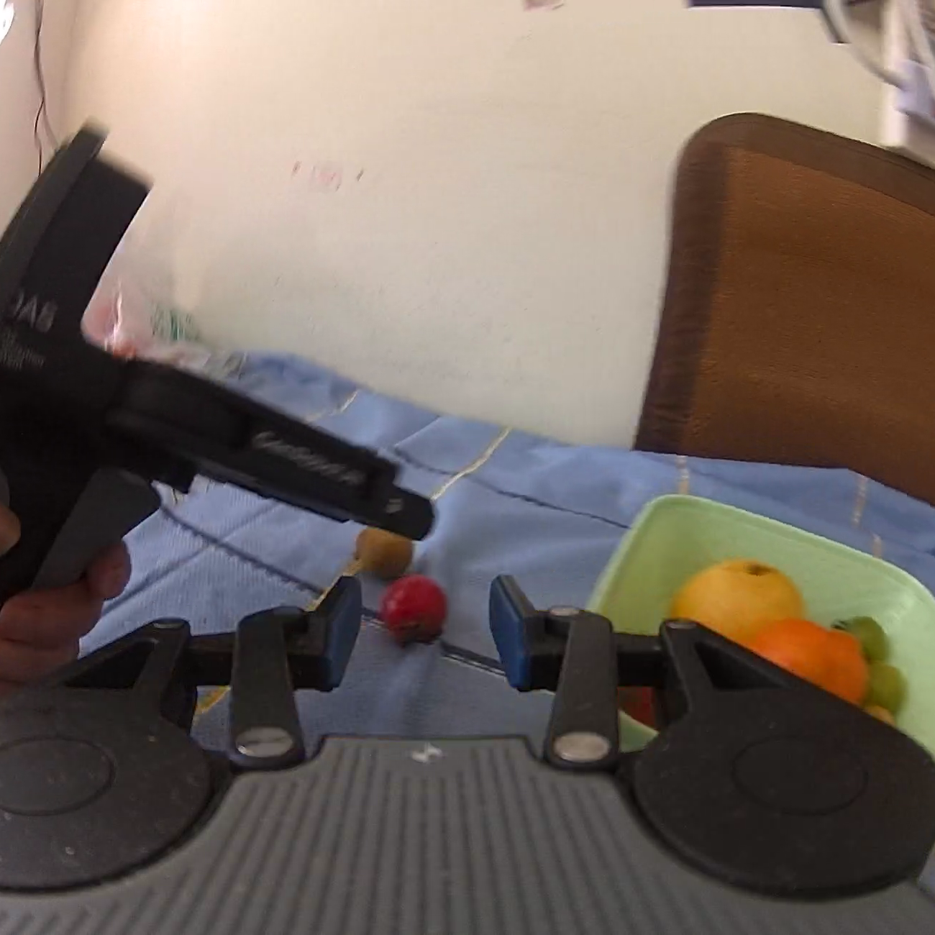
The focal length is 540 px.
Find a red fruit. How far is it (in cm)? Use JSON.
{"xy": [414, 608], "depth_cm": 21.1}
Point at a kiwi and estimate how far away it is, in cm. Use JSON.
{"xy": [389, 551], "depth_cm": 25.0}
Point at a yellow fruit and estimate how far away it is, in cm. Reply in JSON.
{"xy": [738, 594], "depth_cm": 17.4}
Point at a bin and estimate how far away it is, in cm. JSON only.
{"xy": [651, 547], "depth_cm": 23.0}
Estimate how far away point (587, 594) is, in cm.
25.7
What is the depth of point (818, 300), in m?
0.292
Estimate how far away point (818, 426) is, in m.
0.324
